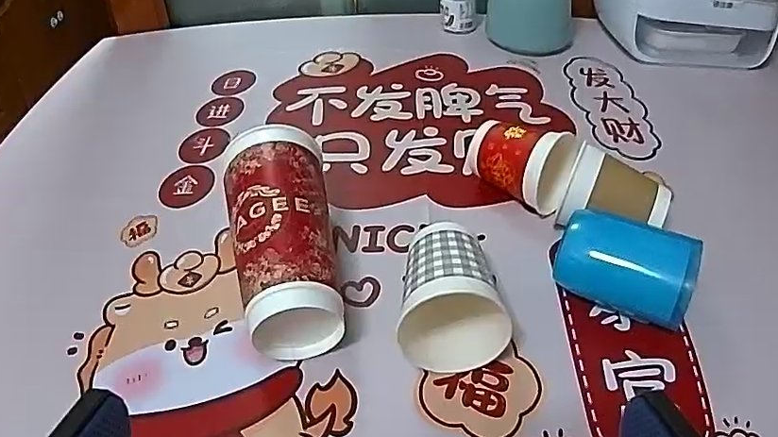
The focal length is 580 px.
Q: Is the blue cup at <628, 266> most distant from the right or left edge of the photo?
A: left
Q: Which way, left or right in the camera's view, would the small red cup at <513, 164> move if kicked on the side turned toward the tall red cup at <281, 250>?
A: right
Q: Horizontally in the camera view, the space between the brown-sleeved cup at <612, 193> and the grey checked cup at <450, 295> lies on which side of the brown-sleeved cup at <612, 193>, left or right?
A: left
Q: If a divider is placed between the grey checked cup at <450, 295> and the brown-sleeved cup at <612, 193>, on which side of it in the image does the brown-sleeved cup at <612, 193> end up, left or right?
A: right
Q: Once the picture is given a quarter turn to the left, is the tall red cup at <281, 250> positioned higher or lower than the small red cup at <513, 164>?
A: lower
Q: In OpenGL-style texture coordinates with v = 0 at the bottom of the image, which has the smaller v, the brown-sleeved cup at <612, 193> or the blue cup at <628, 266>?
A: the blue cup
